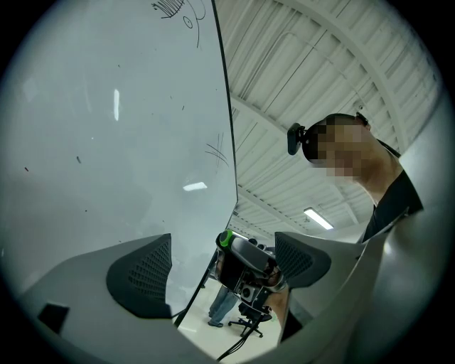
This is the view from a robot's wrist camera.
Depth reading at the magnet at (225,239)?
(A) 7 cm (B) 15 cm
B

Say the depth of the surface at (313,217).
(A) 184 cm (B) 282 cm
A

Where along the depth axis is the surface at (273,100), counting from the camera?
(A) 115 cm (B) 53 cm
A

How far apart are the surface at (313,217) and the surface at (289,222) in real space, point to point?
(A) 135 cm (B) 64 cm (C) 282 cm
A

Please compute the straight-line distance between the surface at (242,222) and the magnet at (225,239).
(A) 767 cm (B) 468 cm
B

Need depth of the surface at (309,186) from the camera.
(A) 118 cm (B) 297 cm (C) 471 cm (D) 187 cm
D

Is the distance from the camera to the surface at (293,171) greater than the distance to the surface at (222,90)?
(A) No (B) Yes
B

